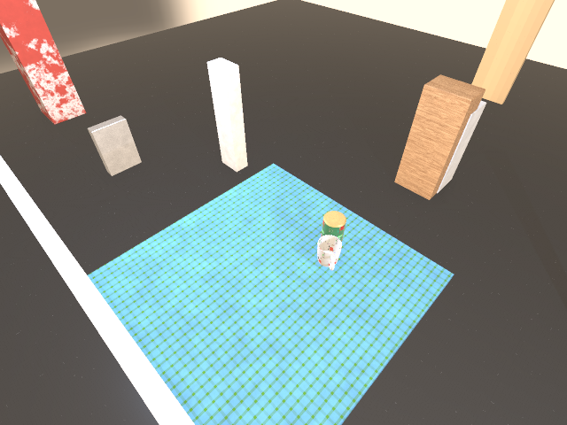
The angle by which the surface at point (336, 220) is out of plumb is 90°.
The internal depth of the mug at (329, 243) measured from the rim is 74 millimetres.
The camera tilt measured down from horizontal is 45°.
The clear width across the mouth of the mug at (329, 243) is 73 millimetres.
